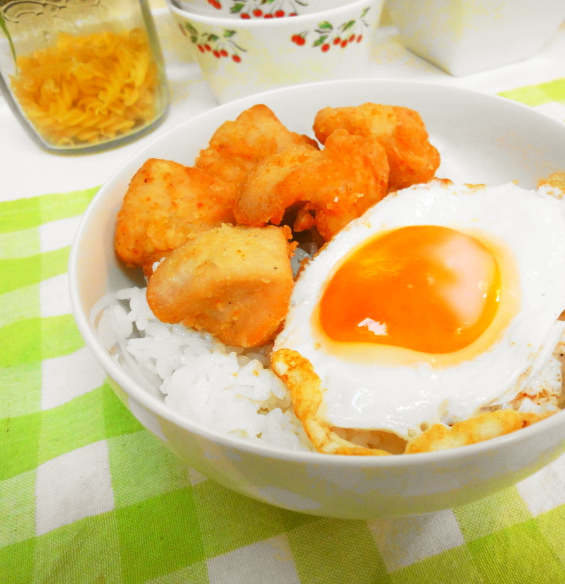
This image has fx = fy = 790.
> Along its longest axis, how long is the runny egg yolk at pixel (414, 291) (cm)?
I'd put the runny egg yolk at pixel (414, 291) at 5.3 centimeters.
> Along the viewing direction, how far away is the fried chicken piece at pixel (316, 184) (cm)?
Approximately 24.4 centimeters.
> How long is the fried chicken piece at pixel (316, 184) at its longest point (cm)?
close to 5.0 centimeters
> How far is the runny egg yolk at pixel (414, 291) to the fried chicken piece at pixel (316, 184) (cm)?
~4.6 centimeters
